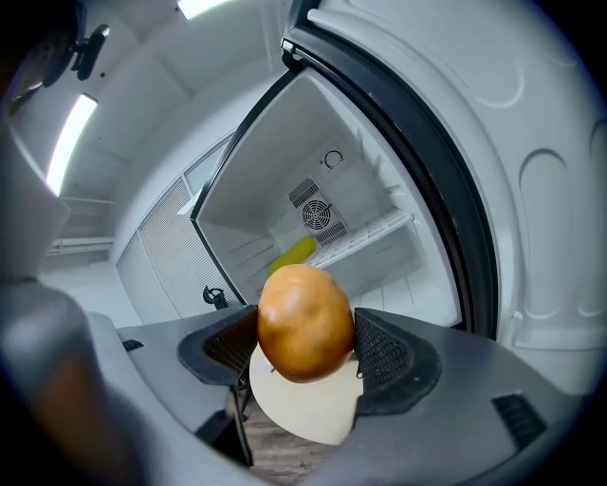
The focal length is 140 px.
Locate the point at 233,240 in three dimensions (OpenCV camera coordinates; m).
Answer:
(-0.188, 0.000, 0.357)

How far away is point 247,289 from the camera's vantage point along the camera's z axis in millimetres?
322

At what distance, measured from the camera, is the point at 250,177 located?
0.948 ft

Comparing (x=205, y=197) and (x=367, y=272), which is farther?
(x=367, y=272)

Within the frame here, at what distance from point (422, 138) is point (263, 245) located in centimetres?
42.4

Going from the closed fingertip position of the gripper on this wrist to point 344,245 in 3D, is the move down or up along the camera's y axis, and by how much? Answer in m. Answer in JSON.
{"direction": "up", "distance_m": 0.044}

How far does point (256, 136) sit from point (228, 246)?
0.853 ft

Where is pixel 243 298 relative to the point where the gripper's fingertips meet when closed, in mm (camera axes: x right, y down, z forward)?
(-137, 83, 201)

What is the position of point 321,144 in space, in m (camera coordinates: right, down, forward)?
(0.041, -0.238, 0.316)

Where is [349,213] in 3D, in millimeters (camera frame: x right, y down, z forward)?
(116, -71, 357)

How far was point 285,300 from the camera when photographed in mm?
82

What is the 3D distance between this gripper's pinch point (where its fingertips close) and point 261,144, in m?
0.252

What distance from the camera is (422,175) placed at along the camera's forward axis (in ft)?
0.287

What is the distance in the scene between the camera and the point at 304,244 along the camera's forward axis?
1.276 feet

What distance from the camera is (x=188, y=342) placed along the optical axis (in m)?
0.036

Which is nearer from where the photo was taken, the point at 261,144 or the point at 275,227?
the point at 261,144

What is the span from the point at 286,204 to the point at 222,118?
182.6 centimetres

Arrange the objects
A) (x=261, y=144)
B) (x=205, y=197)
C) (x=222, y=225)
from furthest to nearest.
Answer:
(x=222, y=225) → (x=205, y=197) → (x=261, y=144)

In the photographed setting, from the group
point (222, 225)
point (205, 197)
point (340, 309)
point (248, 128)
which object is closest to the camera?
point (340, 309)

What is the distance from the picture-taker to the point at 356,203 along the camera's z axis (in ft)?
1.125

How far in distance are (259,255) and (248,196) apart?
6.62 inches

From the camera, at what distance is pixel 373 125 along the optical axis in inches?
4.64

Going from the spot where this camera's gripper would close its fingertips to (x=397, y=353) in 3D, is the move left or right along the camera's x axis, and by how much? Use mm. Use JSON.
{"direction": "right", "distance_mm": 46}

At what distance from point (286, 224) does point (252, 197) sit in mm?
131

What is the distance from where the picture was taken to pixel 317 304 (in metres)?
0.081

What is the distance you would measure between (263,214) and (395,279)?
434 millimetres
